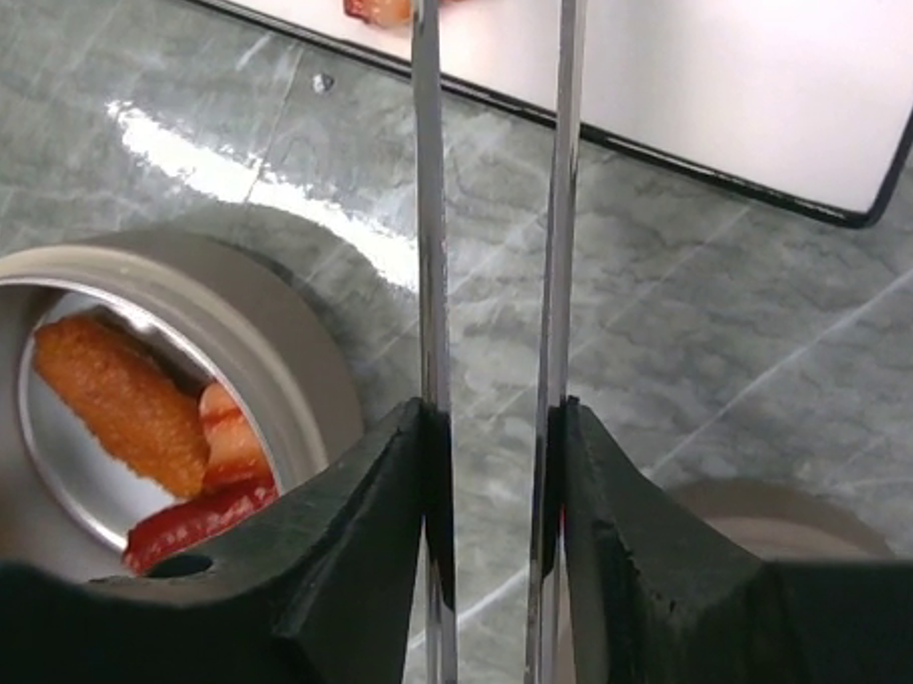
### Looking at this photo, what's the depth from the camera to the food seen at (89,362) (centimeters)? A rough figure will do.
21 cm from the camera.

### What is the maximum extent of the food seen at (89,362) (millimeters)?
Best guess, 59 mm.

